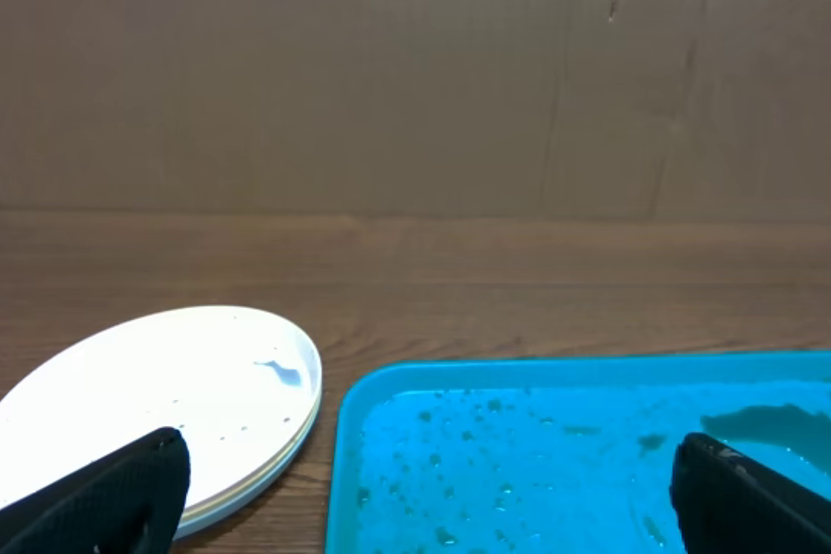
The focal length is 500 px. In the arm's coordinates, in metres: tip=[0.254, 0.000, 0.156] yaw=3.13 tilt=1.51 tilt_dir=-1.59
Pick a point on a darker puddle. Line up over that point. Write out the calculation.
Darker puddle: pixel (784, 431)
Where the gripper would land: below the picture
Error right in the picture ≈ 0.240 m
Error up in the picture ≈ 0.166 m
Picture right, in the arm's axes = (cos(yaw), sin(yaw)) = (cos(3.13), sin(3.13)) = (-1.000, 0.012)
Picture up, in the arm's axes = (-sin(yaw), cos(yaw)) = (-0.012, -1.000)
Move = error right × picture right + error up × picture up = 0.240 × (-1.000, 0.012) + 0.166 × (-0.012, -1.000) = (-0.242, -0.163) m
Goal = tip + move = (0.254, 0.000) + (-0.242, -0.163) = (0.012, -0.163) m
Distance to move = √((-0.242)² + (-0.163)²) = 0.292 m
Lined up before the move (within 0.02 m)? 0.292 ≥ 0.02, so no
